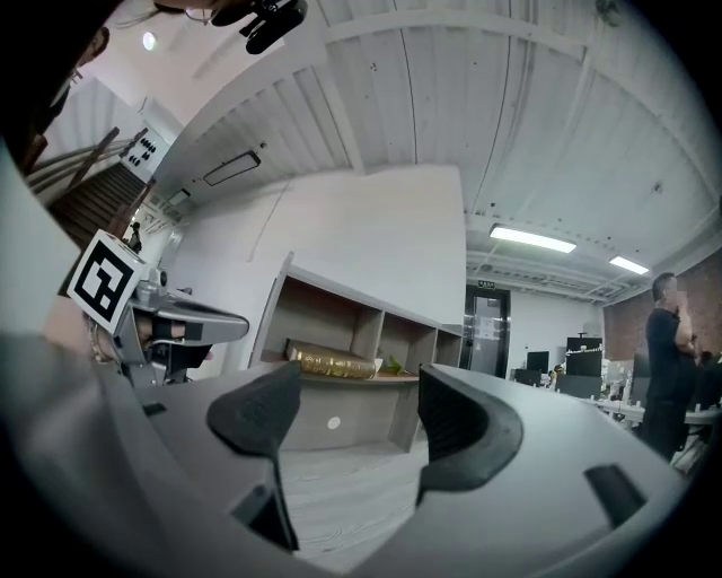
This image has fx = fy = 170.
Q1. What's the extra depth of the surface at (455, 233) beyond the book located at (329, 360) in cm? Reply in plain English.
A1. Roughly 75 cm.

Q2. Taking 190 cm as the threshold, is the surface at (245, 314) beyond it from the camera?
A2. no

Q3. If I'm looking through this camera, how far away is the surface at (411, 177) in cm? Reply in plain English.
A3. Its depth is about 142 cm.

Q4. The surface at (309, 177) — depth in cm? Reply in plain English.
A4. Close to 184 cm.

